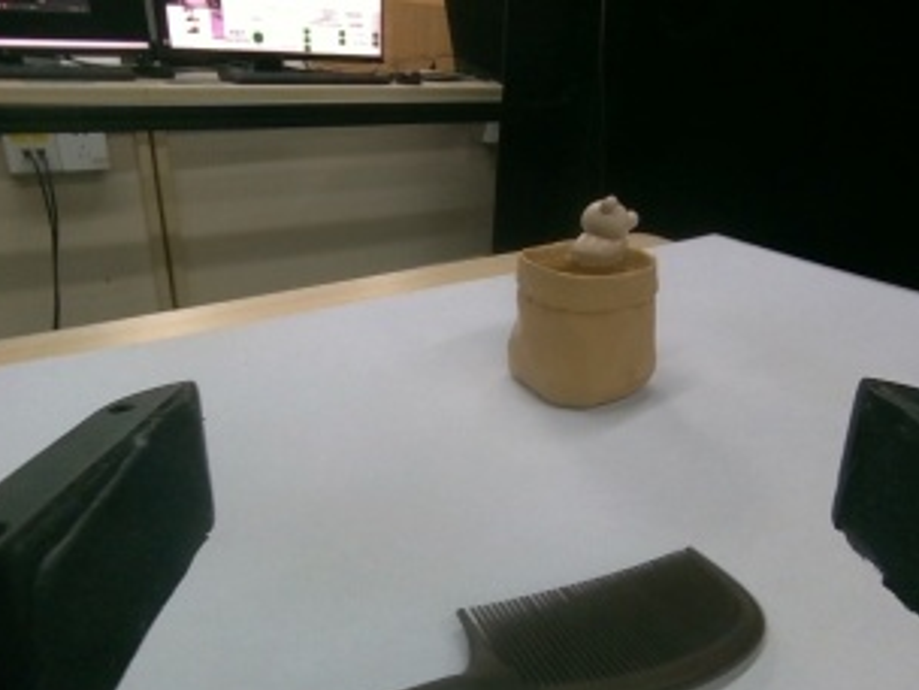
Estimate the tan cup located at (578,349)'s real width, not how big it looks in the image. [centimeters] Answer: About 7.5 cm
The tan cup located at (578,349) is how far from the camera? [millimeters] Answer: About 345 mm
